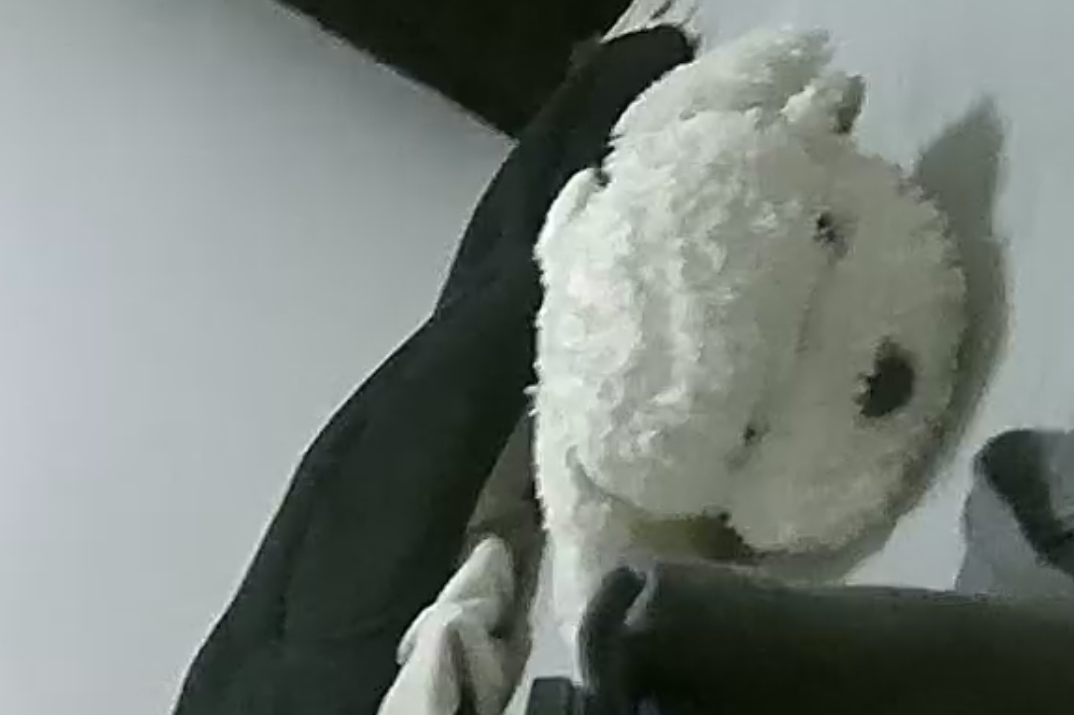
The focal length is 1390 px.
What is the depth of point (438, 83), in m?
2.28
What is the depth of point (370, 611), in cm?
81.5
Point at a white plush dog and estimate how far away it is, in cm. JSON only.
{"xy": [748, 338], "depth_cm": 37.1}
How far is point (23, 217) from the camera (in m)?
1.94
